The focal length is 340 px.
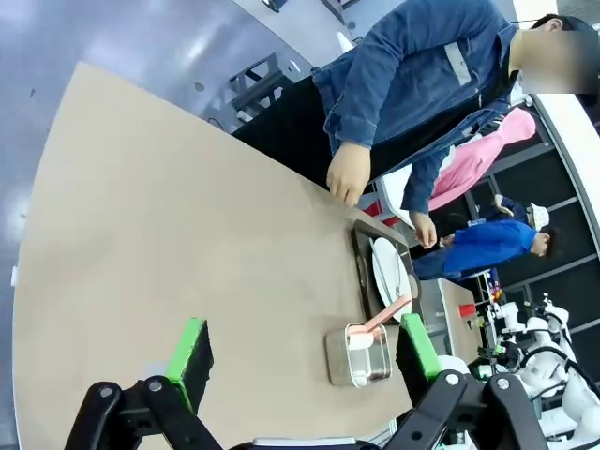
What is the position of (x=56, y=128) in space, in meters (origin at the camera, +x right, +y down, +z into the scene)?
(-0.302, -0.126, 0.334)

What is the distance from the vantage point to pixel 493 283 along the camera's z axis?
12.964 ft

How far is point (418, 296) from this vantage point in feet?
3.790

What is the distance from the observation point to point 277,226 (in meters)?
0.640

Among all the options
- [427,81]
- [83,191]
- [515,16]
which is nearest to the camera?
[83,191]

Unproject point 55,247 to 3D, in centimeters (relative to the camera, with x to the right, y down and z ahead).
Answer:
(-26.5, 1.9, 30.3)

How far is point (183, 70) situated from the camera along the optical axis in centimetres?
172.4

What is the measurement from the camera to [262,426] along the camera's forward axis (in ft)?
1.441

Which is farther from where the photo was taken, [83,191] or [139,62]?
[139,62]

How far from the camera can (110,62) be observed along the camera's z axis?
130.9cm

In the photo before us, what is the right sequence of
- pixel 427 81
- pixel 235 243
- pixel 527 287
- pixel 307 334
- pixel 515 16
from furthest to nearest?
pixel 527 287, pixel 515 16, pixel 427 81, pixel 307 334, pixel 235 243

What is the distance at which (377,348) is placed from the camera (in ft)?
2.380

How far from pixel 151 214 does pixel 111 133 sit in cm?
12.8

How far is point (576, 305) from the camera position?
324.1 centimetres

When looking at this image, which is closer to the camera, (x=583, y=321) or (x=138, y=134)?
(x=138, y=134)

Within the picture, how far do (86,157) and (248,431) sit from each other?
427 mm

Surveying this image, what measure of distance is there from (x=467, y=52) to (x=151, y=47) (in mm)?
1639

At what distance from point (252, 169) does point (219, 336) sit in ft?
1.061

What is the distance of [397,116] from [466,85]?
183 millimetres

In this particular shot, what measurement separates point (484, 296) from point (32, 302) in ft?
14.801

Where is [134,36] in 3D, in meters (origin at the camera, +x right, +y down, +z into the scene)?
(-0.892, -1.050, 1.480)

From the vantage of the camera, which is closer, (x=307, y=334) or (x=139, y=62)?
(x=307, y=334)

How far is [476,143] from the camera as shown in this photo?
1929 millimetres
